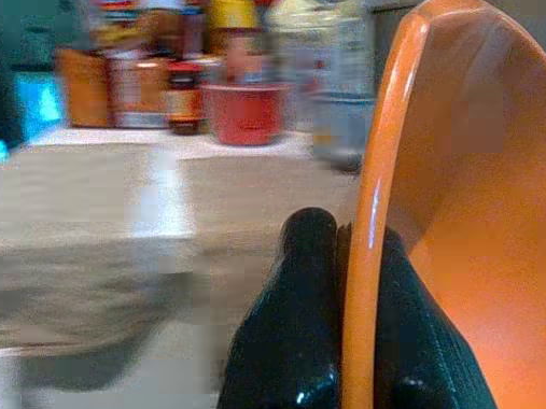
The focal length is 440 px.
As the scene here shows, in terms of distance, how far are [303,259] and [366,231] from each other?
0.57 inches

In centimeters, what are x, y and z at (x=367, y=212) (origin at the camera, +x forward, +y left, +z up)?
(6.3, -1.4, -0.1)

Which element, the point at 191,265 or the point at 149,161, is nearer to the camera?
the point at 191,265

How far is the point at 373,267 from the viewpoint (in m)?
0.06

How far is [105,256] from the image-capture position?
1.028 feet

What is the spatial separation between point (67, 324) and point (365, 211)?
313 mm

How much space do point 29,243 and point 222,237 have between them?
0.13m

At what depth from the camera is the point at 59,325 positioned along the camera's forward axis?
318mm

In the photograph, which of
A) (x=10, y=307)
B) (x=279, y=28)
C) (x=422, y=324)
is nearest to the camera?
(x=422, y=324)

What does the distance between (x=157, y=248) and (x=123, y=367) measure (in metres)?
0.13

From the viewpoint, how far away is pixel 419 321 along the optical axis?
0.06 m

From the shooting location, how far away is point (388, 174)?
6.4 cm

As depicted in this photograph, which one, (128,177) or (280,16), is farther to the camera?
(280,16)

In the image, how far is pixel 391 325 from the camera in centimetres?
6.0

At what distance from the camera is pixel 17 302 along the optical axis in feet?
1.01

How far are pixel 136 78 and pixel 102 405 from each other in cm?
47.2

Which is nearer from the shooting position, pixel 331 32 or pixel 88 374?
pixel 88 374

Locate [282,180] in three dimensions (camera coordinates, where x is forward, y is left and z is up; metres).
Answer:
(0.462, -0.011, 0.026)

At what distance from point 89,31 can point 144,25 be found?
89 millimetres

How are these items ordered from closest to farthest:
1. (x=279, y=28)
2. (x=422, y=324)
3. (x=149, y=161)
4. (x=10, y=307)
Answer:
(x=422, y=324) < (x=10, y=307) < (x=149, y=161) < (x=279, y=28)

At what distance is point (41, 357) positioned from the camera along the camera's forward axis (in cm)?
32.8

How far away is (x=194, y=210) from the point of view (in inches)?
14.84

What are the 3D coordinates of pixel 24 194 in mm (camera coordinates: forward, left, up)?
(410, 226, 9)
